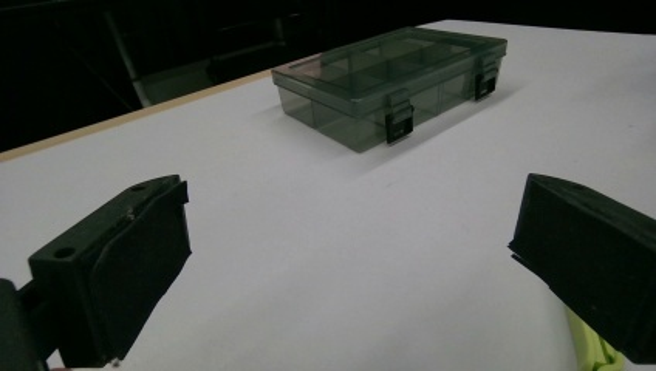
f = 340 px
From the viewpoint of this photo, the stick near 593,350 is 11.7 cm away.
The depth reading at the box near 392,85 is 26.8 cm.
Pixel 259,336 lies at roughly 15.5 cm from the camera.
